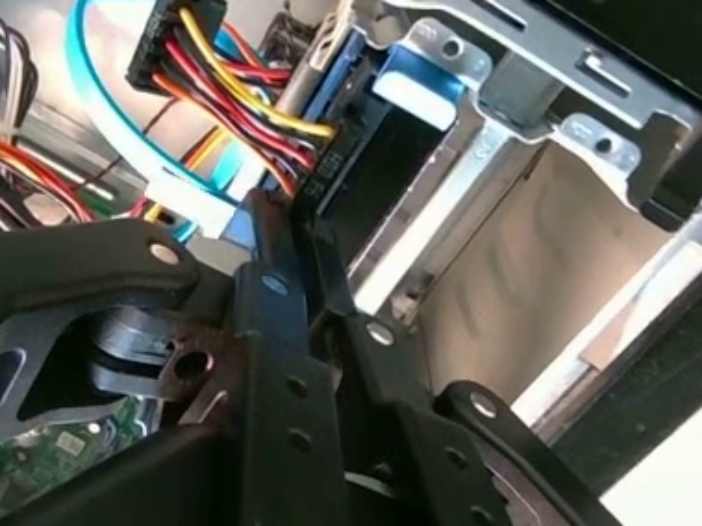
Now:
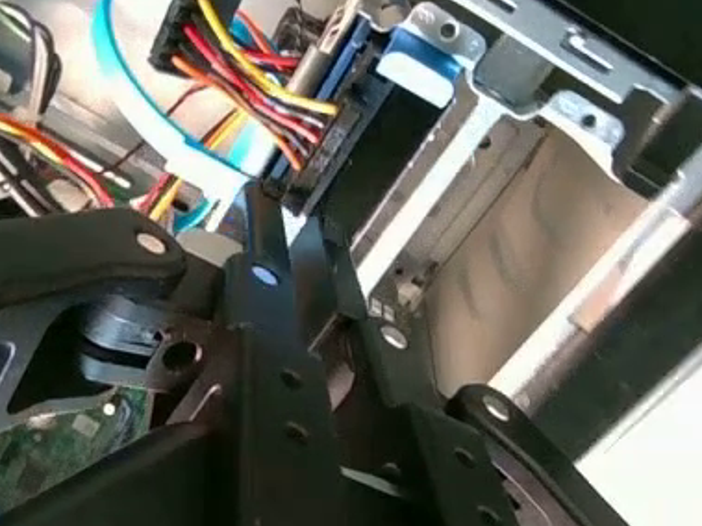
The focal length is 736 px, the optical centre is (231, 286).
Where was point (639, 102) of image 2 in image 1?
[661, 128]
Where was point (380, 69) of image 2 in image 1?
[378, 89]
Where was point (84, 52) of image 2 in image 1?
[61, 63]
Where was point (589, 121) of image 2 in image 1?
[604, 146]
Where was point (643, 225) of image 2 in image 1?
[662, 257]
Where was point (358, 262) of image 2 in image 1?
[357, 285]
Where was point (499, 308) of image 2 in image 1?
[499, 325]
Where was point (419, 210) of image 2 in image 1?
[421, 235]
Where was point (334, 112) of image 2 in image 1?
[329, 134]
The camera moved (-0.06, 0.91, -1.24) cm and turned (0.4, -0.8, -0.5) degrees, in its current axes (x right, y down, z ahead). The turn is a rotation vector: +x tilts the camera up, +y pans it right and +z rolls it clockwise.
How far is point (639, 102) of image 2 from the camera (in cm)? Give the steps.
Same point in image 1: (661, 128)
Lens distortion: small
Without the rotation = (661, 128) rotated by (-0.4, 0.8, 0.5) degrees = (676, 136)
Parallax in x = 676 − 639 = 37 px
Pixels from centre = 676 − 231 = 445 px
Depth = (focal length × move right − pixels from centre × move ahead) ÷ parallax = (736 × (-0.06) − 445 × (-1.24)) ÷ 37 = (-44.16 − (-551.8)) ÷ 37 = 507.64 ÷ 37 = 13.7 cm
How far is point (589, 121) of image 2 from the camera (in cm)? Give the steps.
Same point in image 1: (604, 146)
Lens distortion: small
Without the rotation = (604, 146) rotated by (-0.4, 0.8, 0.5) degrees = (618, 154)
Parallax in y = 154 − 121 = 33 px
Pixels from centre = 154 − 286 = -132 px
Depth = (focal length × move down − pixels from centre × move ahead) ÷ parallax = (736 × 0.91 − (-132) × (-1.24)) ÷ 33 = (669.76 − 163.68) ÷ 33 = 506.08 ÷ 33 = 15.3 cm
